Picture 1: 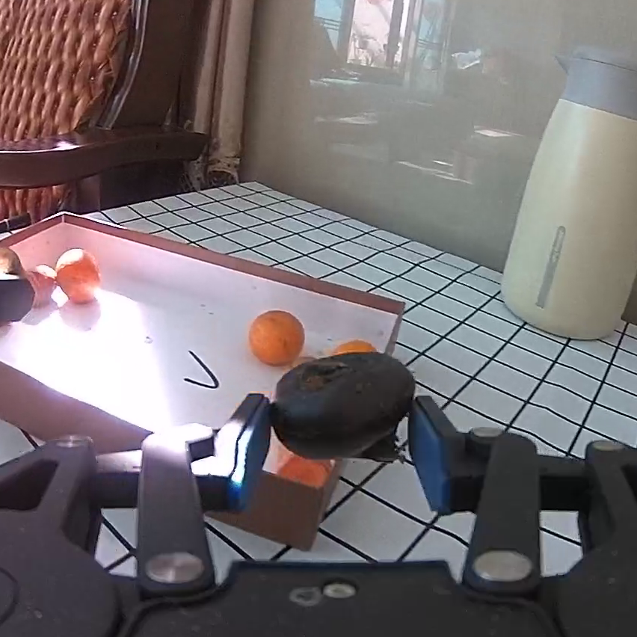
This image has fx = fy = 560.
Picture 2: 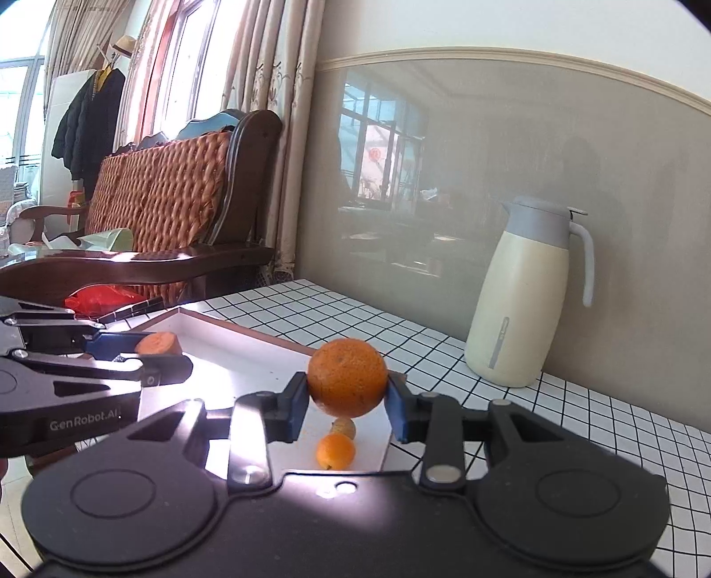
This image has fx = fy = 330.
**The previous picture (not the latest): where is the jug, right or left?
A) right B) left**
A

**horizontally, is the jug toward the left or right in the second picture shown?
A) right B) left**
A

